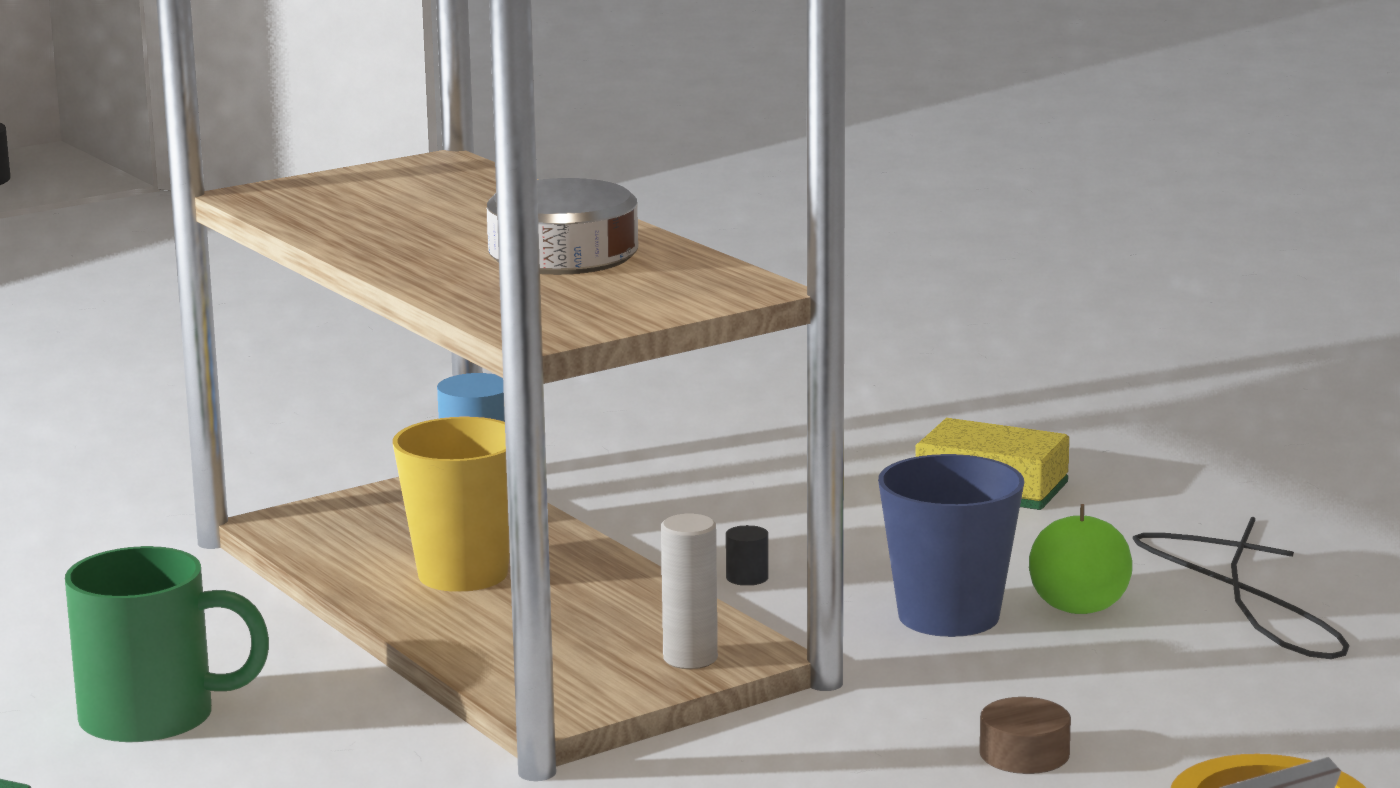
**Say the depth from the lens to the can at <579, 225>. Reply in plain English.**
I'd say 1.58 metres.

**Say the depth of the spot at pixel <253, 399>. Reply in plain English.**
I'd say 2.11 metres.

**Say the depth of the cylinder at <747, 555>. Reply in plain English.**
I'd say 1.76 metres.

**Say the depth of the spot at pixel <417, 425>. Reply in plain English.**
I'd say 1.75 metres.

